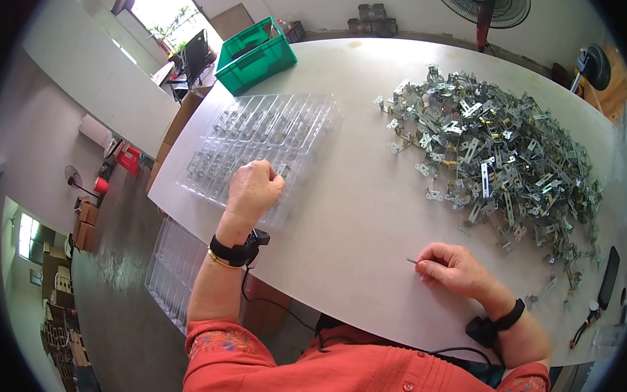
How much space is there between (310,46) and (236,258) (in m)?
0.88

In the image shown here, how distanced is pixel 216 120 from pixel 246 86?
8.27 inches

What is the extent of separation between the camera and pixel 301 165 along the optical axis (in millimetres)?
459

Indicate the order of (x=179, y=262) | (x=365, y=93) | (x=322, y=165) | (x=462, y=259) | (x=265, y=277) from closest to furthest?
(x=462, y=259), (x=265, y=277), (x=322, y=165), (x=365, y=93), (x=179, y=262)

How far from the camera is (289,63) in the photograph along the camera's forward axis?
0.74 meters

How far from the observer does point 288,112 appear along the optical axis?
557mm

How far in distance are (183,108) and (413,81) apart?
1.85m

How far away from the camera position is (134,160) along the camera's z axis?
2745 millimetres

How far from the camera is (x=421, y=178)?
420mm

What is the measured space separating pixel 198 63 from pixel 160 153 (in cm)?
143.2

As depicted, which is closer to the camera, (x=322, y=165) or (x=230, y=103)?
(x=322, y=165)

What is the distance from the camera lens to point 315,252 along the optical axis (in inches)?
17.20

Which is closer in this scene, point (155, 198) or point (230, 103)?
point (230, 103)

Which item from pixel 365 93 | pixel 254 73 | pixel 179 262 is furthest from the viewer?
pixel 254 73

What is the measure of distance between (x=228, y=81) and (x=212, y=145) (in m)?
0.30

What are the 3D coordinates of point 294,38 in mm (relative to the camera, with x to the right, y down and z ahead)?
(-257, -2021, 2294)

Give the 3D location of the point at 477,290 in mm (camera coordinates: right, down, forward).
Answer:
(242, 139, 236)

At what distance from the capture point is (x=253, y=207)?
319mm

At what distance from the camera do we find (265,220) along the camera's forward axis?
1.320ft

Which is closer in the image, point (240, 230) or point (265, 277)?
point (240, 230)

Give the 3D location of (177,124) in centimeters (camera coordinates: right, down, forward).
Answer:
(-119.5, -62.8, 159.3)

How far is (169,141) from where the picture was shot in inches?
62.42

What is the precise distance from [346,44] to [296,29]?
7.385ft
